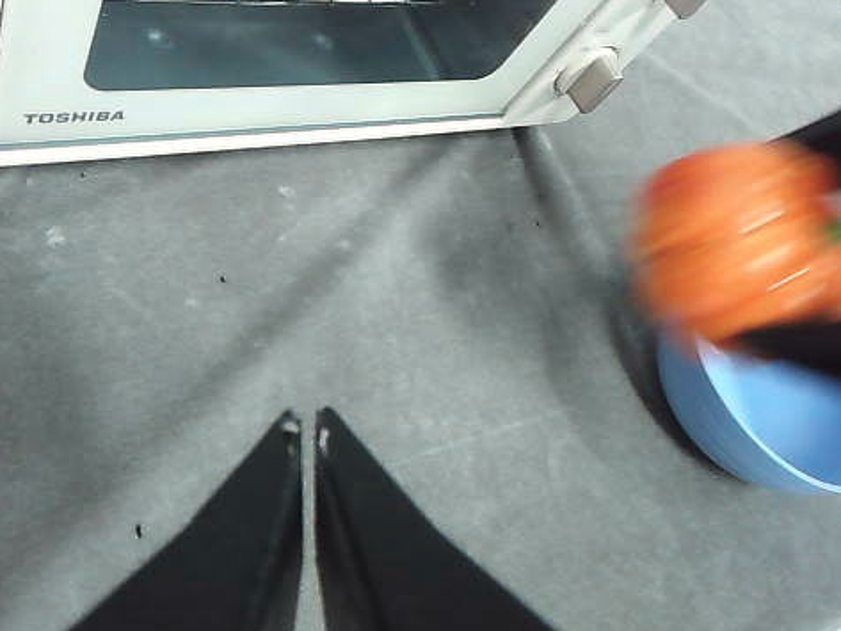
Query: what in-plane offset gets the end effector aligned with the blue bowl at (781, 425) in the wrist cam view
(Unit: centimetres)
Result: 27.3cm right and 19.3cm down in the gripper's frame.
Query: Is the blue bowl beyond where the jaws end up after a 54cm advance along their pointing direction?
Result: No.
